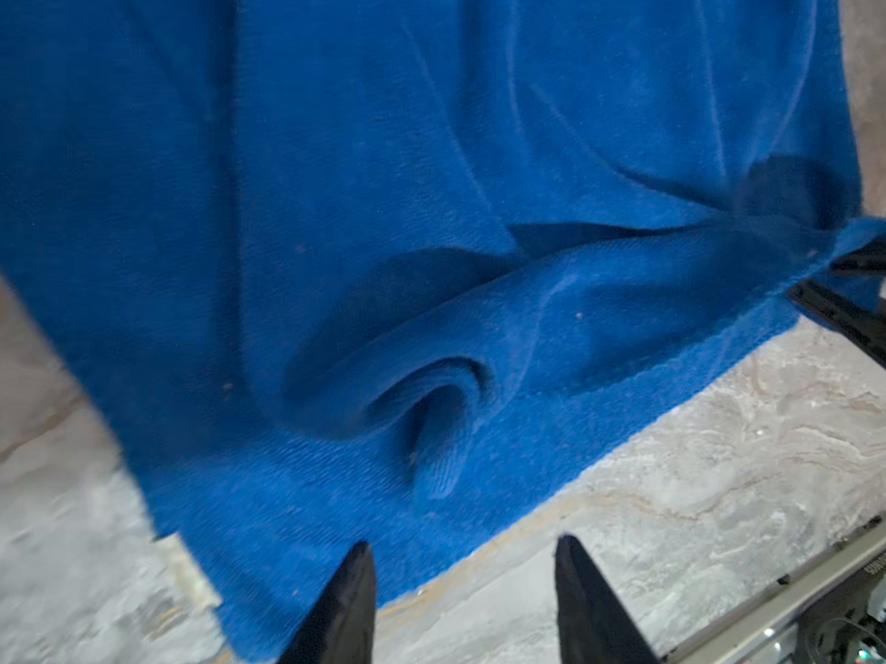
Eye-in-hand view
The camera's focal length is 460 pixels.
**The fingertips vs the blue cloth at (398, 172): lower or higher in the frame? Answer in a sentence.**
In the frame, the fingertips appear lower than the blue cloth at (398, 172).

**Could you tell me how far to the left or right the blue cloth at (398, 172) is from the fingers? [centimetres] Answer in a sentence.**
I'd say 1.5 cm to the left.

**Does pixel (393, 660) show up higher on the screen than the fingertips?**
No.

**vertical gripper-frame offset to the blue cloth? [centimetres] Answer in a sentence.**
Shift 6.4 cm up to line up.

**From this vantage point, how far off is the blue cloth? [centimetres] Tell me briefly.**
Around 11.6 cm.

